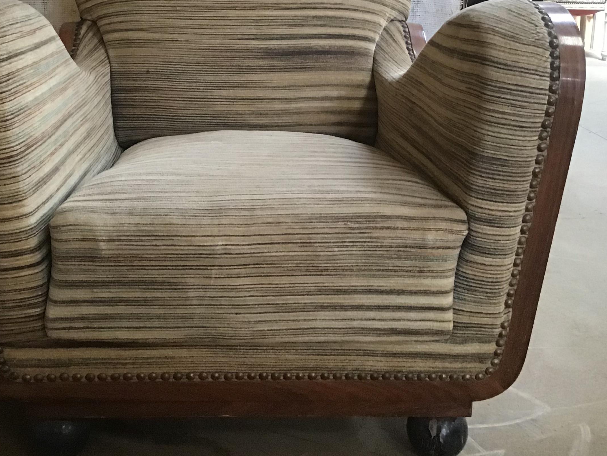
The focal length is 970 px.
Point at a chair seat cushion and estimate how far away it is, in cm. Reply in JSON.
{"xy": [252, 245], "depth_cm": 115.0}
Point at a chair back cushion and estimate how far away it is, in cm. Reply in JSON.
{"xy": [241, 16], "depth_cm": 159.4}
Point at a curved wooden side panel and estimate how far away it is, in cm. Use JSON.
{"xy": [545, 199], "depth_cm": 115.1}
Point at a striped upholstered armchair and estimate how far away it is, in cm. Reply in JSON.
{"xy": [245, 180], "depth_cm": 123.7}
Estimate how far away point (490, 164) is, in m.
1.14
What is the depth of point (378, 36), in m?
1.60
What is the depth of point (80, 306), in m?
1.17
